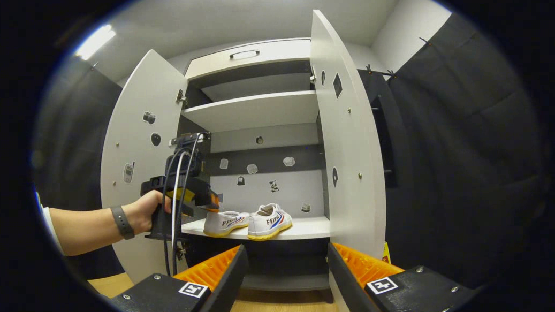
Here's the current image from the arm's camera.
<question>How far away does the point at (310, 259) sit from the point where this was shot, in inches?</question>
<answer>Approximately 20.2 in.</answer>
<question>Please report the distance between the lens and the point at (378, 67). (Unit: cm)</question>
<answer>Approximately 160.5 cm.</answer>
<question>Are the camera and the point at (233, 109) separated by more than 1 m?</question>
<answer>Nope.</answer>
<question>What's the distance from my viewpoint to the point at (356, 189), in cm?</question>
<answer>Approximately 21.1 cm.</answer>
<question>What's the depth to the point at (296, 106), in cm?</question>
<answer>Approximately 60.2 cm.</answer>
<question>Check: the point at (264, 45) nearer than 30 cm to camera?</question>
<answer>Nope.</answer>
